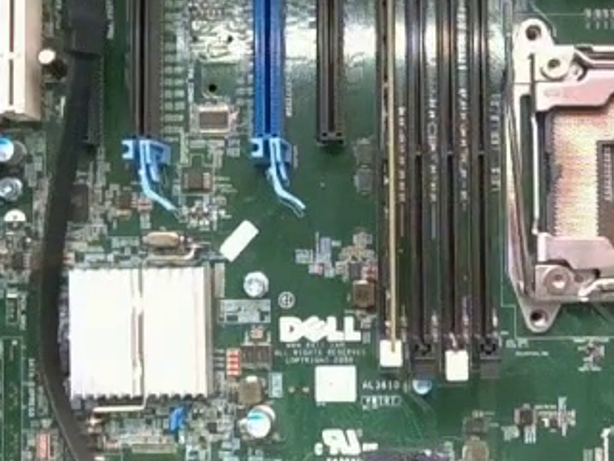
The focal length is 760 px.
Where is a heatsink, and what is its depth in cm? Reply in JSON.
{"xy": [139, 321], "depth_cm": 24.2}
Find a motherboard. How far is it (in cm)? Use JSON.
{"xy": [484, 150], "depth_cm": 24.6}
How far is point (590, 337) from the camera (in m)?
0.248
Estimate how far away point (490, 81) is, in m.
0.250
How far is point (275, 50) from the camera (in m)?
0.244
